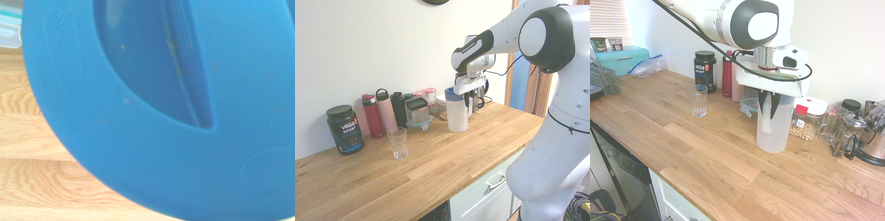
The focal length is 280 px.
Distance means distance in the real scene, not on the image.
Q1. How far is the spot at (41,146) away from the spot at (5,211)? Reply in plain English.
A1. Around 3.0 inches, point to point.

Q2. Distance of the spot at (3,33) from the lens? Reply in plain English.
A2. Close to 11.2 inches.

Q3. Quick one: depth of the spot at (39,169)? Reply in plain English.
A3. Approximately 12.3 inches.

